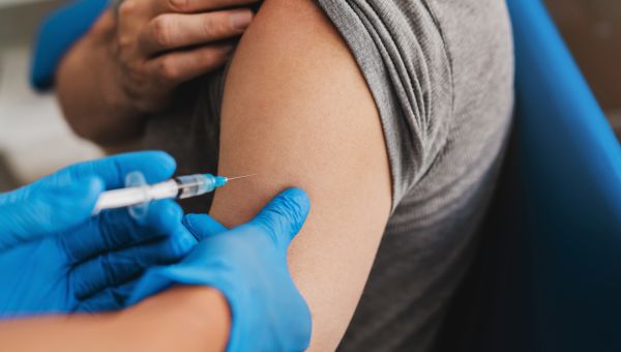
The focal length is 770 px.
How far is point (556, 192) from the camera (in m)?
0.66
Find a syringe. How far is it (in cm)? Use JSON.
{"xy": [161, 191], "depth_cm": 51.0}
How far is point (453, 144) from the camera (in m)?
0.60
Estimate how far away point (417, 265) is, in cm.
68.1
